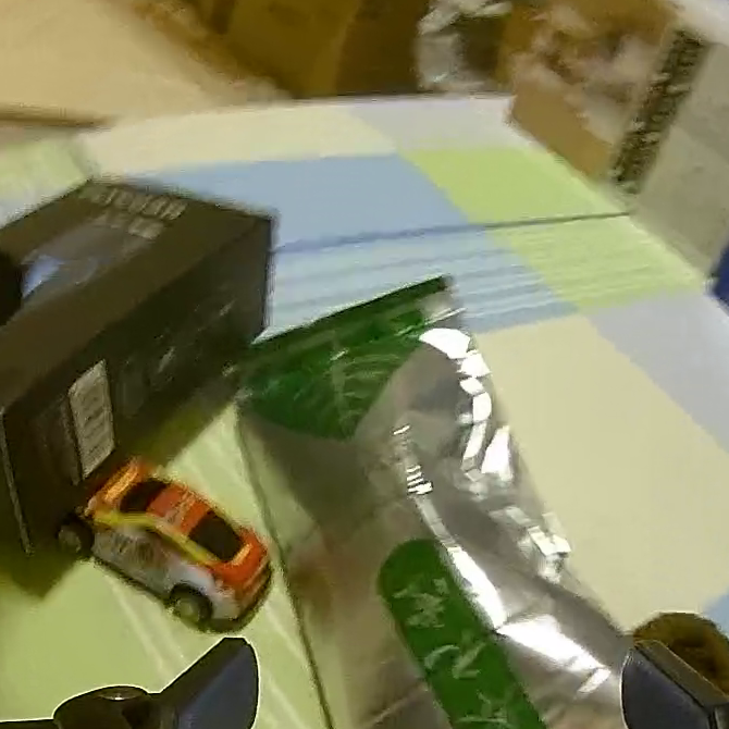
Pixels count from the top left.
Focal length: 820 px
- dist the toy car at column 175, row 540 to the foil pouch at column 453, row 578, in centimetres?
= 7.1
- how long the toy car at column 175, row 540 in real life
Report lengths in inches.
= 2.1
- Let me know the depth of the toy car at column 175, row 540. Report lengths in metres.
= 0.200
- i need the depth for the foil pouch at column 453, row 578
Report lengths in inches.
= 7.5
